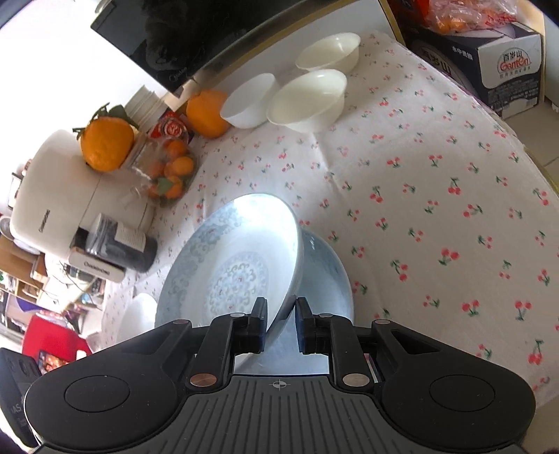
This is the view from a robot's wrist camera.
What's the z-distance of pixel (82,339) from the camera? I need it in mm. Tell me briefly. Pixel (82,339) appears at a camera distance of 551 millimeters.
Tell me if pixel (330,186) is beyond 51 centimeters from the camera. No.
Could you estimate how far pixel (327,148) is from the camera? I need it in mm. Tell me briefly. From where the picture was taken, pixel (327,148) is about 293 millimeters away.
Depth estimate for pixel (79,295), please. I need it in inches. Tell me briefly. The z-distance from the camera to pixel (79,295) is 43.5 inches.
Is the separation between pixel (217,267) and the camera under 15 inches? Yes.
